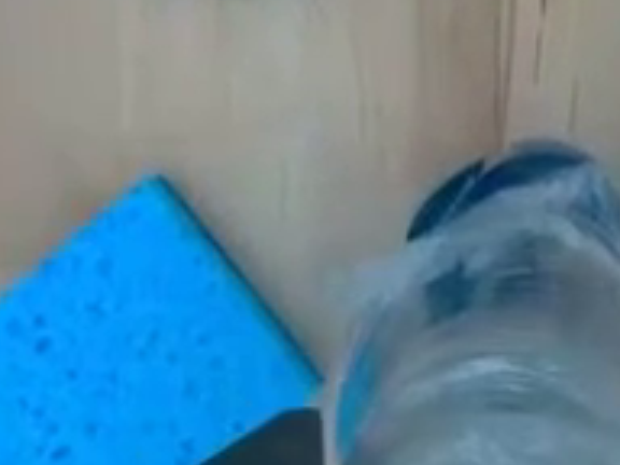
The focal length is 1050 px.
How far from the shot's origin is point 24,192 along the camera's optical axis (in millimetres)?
260

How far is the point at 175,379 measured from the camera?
0.242 m

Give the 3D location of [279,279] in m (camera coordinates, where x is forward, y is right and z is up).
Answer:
(0.251, -0.006, -0.011)

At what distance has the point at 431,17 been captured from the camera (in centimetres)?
24.1

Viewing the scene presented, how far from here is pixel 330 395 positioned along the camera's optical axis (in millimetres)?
245

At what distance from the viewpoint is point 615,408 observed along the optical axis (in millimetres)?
87

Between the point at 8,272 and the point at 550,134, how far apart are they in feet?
0.436

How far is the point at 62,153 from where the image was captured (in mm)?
258

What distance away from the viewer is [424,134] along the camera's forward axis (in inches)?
9.57

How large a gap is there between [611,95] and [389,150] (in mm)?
53

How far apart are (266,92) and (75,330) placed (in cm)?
7.0

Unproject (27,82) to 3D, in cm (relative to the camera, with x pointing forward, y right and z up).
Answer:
(25.8, -6.5, 3.5)

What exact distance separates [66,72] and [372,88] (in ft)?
0.237

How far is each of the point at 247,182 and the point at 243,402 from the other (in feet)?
0.168

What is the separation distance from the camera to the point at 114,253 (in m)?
0.243

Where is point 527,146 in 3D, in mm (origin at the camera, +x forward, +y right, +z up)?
(235, 50, 19)

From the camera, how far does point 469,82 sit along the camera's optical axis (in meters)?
0.241
